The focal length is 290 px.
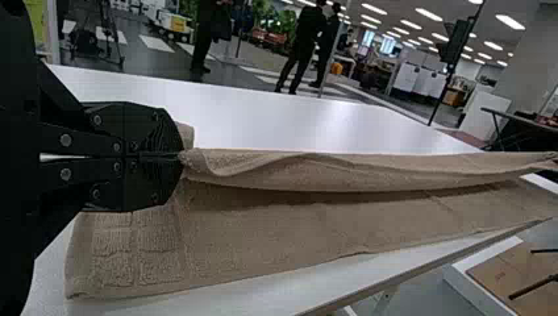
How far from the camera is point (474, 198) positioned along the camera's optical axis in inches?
17.15

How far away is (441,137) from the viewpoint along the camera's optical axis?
831 millimetres

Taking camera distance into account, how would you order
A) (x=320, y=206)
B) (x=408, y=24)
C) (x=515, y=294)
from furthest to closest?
(x=408, y=24) → (x=515, y=294) → (x=320, y=206)

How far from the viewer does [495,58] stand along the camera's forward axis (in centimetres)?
644.3

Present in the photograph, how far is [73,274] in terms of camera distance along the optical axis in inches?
6.65

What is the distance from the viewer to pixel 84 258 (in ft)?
0.589

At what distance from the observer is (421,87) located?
6.851m

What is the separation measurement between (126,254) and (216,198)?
0.316 ft

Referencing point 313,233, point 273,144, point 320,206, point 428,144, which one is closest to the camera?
point 313,233

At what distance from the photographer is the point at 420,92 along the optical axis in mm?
6881

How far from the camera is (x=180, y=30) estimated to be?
22.768ft

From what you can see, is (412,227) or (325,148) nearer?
(412,227)

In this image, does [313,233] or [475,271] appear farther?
[475,271]

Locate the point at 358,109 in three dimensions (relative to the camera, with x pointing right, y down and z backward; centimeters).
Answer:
(24.7, -14.6, -88.5)

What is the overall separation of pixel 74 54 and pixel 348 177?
4.775 m

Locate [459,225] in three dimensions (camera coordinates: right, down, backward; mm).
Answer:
(224, 85, -349)

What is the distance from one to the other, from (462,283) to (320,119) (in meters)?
1.324

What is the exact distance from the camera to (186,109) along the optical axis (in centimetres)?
48.4

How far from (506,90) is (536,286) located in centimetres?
560.6

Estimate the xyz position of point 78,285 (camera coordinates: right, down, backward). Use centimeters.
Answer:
(-11.7, 7.5, -16.4)

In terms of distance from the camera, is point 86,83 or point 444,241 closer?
point 444,241

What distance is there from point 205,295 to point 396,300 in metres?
1.337

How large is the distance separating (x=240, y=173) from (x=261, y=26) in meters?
7.193
